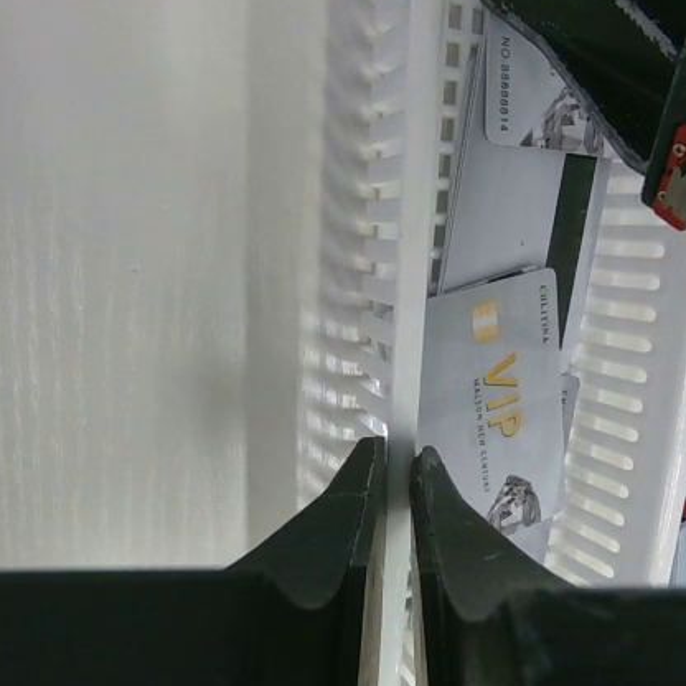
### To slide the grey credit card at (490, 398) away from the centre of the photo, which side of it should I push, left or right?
left

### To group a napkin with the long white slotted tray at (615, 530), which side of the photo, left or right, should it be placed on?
right

